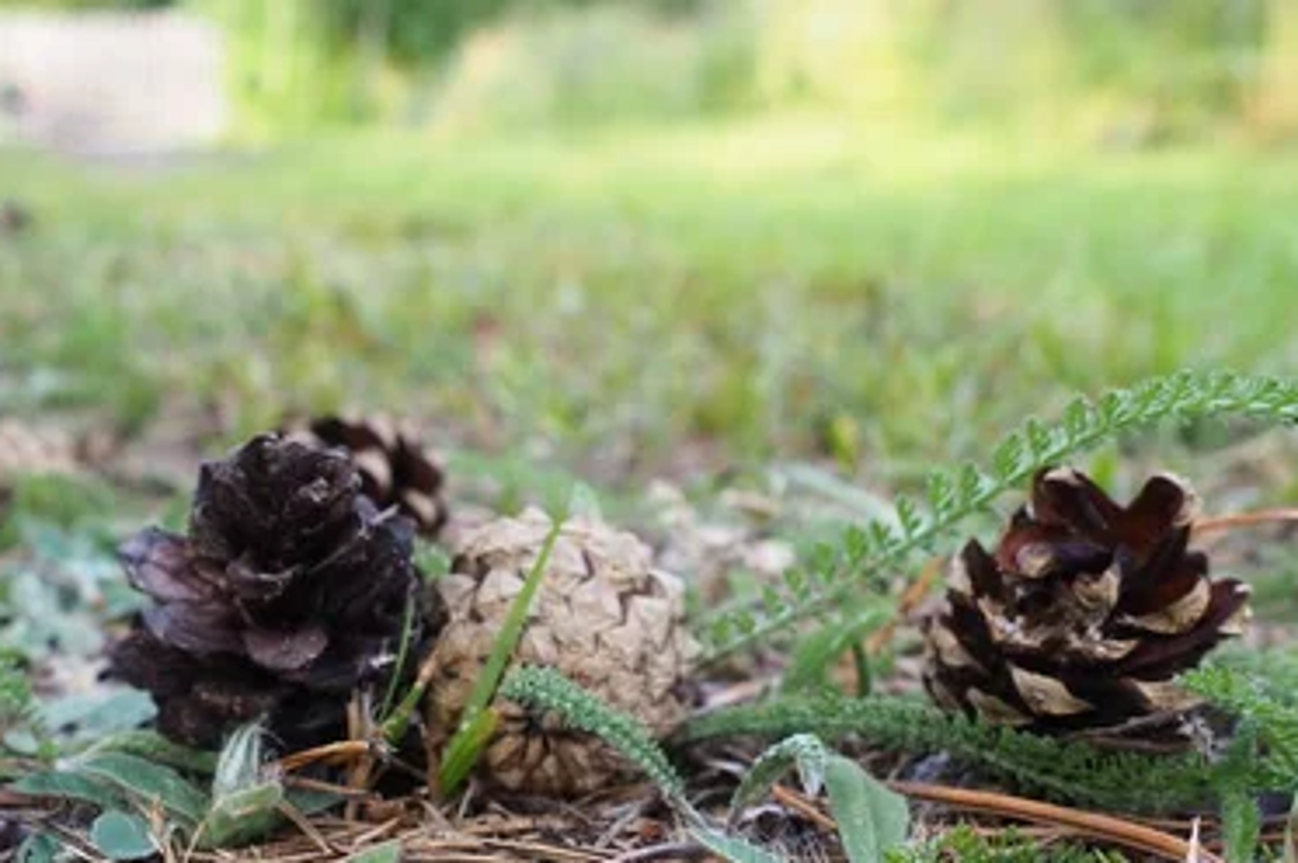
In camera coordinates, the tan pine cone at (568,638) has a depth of twenty-seven centimetres.
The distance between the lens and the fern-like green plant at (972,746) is twenty-six centimetres.
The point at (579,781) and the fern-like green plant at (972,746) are five centimetres apart.
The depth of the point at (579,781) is twenty-seven centimetres.
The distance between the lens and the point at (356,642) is twenty-seven centimetres.
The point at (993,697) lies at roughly twenty-seven centimetres from the camera.
